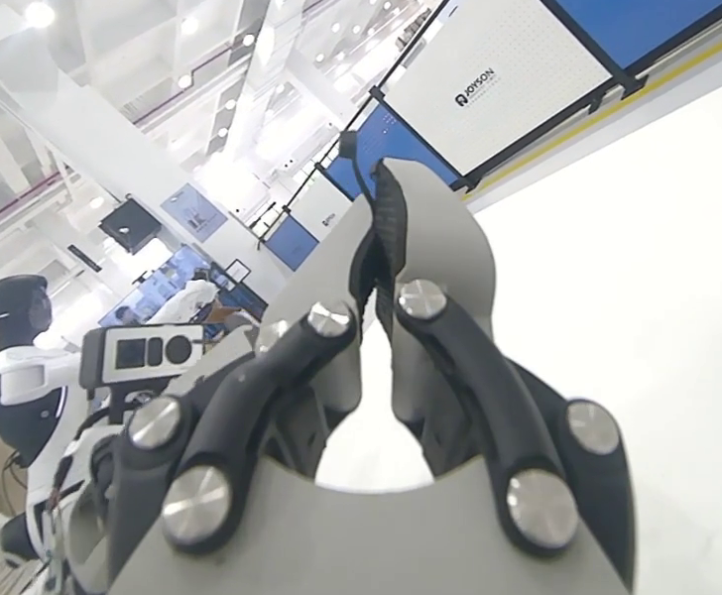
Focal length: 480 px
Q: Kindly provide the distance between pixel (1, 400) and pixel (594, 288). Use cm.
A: I'd say 182.6 cm.
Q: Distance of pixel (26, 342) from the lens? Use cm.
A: Maybe 175.9 cm.
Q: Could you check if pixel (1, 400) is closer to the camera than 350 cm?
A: yes
